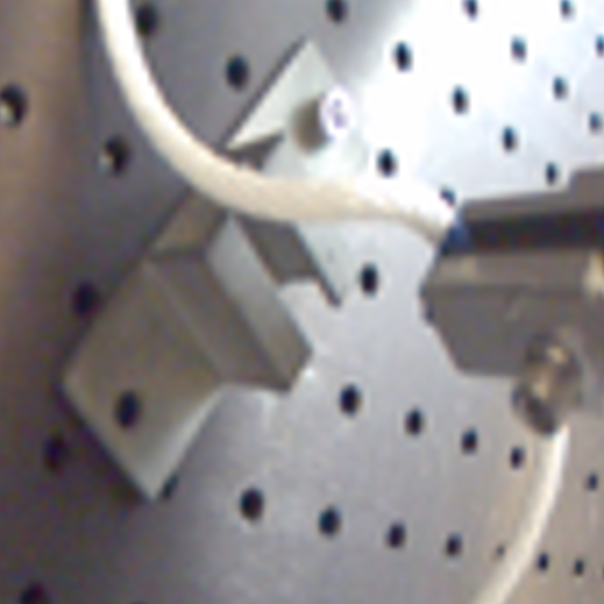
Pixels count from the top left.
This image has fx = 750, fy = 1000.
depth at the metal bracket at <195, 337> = 15.9 cm
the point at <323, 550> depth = 18.4 cm
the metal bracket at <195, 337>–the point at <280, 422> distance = 3.0 cm
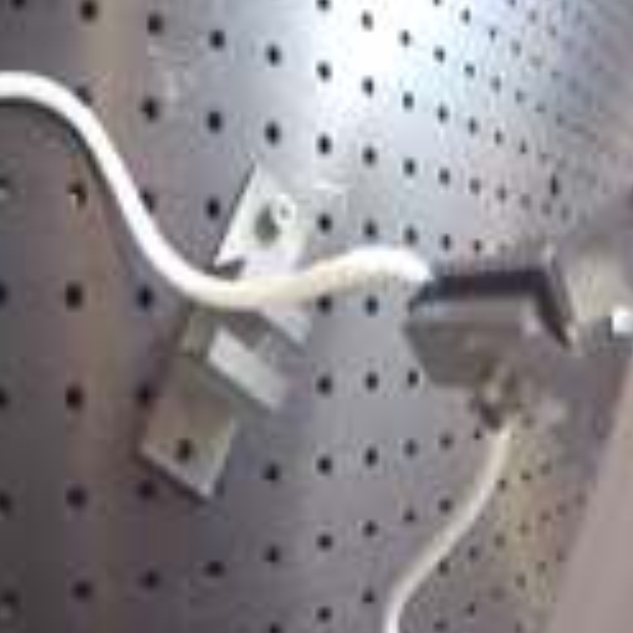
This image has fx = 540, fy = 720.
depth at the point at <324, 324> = 20.9 cm
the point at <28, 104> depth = 14.6 cm
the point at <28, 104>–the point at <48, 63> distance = 1.2 cm
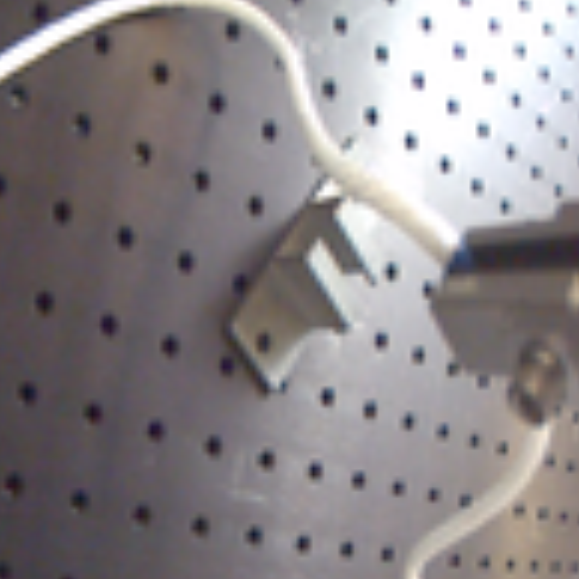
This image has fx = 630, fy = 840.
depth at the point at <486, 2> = 31.9 cm
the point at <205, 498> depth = 23.2 cm
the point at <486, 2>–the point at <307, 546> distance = 23.2 cm
